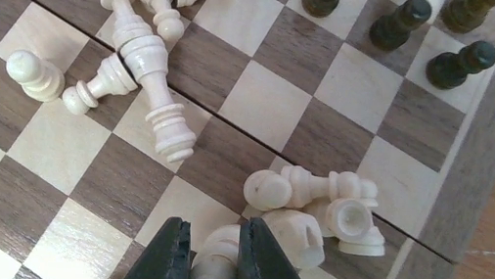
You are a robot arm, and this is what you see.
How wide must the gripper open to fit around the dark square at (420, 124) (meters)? 0.030
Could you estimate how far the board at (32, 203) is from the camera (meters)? 0.148
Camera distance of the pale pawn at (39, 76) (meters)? 0.137
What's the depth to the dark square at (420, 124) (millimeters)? 163
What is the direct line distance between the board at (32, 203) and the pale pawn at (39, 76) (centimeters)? 5.0
